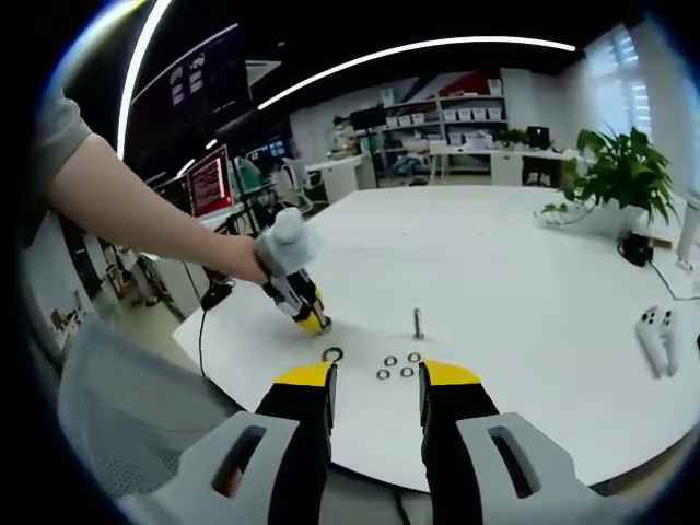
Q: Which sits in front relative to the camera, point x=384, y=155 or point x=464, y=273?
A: point x=464, y=273
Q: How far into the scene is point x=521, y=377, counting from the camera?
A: about 230mm
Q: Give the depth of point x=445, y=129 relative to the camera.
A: about 4704mm
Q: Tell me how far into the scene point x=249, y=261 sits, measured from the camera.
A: about 282mm
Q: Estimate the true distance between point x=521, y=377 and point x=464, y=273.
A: about 260mm
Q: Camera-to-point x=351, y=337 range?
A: about 370mm
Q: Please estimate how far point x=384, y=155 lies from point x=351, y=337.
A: about 5719mm
